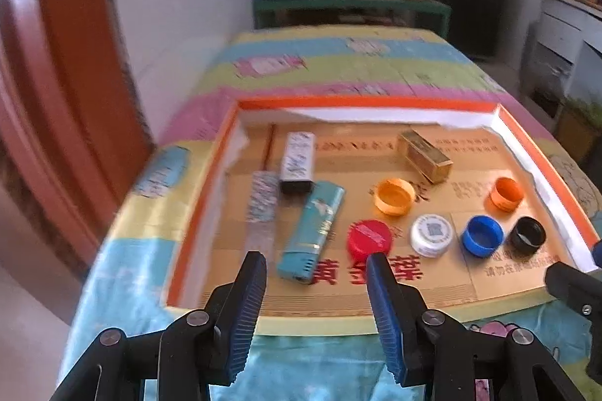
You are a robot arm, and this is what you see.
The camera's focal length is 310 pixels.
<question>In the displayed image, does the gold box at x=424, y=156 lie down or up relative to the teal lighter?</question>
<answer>up</answer>
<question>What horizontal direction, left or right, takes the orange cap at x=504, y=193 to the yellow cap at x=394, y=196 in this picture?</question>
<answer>left</answer>
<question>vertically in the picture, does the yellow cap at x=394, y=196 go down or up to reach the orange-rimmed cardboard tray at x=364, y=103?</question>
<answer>up</answer>
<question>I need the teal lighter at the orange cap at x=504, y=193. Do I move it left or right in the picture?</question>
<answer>right</answer>
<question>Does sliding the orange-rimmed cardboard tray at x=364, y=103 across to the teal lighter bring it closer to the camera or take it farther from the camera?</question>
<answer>closer</answer>
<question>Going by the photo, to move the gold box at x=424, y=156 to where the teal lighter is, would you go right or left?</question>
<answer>left</answer>
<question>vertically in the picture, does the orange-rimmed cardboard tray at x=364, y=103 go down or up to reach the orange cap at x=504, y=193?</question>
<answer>down</answer>
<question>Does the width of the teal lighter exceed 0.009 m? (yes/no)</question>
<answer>yes</answer>
